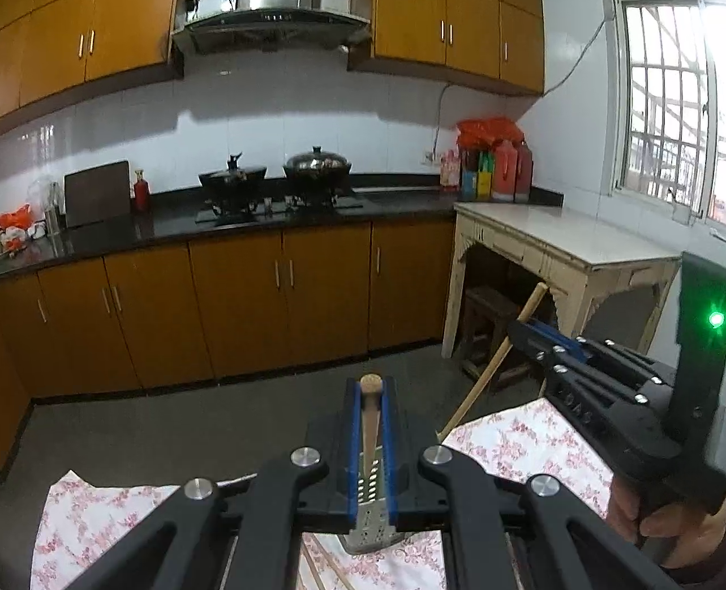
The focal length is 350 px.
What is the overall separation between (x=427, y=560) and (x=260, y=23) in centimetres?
168.5

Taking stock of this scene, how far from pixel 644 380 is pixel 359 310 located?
4.820 ft

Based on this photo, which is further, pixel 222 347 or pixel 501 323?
pixel 222 347

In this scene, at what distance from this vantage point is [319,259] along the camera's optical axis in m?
1.437

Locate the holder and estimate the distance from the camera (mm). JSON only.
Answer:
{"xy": [369, 518], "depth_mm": 307}

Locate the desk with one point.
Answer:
(89, 529)

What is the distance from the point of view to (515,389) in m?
1.505

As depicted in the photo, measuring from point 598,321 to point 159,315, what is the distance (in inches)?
82.72

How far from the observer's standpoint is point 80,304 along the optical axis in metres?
1.114

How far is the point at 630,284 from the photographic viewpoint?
3.162ft

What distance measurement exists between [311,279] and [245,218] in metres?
0.382

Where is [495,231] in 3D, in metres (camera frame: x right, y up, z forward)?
(0.508, 0.248, 1.258)

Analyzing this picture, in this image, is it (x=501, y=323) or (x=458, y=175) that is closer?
(x=501, y=323)

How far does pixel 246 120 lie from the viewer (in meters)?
1.579

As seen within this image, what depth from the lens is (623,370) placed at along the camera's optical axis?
17.3 cm

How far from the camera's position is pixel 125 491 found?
0.378 m

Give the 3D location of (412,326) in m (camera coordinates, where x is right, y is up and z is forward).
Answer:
(0.252, -0.163, 1.768)

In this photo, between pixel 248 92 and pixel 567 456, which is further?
pixel 248 92

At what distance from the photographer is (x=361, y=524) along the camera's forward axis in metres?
0.309
